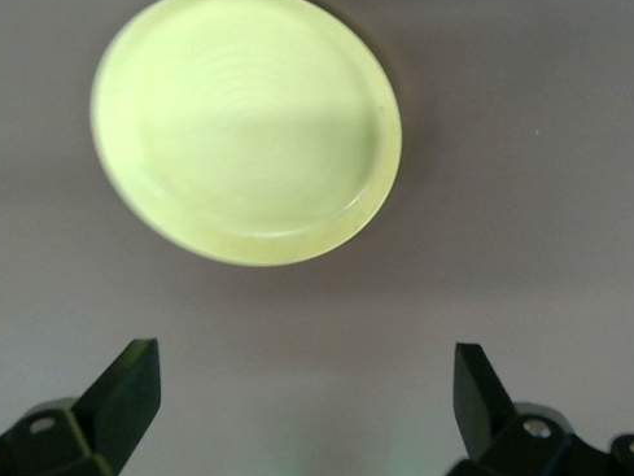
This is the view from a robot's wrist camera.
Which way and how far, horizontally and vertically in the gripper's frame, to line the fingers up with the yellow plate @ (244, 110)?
Left by 50 mm, then up by 79 mm.
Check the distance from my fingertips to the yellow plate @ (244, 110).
186 mm.
